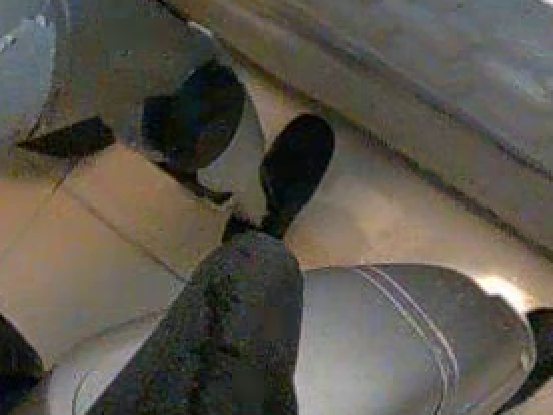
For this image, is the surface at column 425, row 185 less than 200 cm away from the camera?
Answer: yes
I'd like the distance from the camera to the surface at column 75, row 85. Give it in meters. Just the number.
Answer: 0.485
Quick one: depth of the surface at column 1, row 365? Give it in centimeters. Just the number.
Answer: 34.5
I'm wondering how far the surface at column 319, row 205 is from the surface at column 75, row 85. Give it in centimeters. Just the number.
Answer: 43.5
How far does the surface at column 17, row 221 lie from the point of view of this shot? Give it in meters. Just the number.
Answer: 1.077
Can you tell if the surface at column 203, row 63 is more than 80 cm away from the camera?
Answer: no
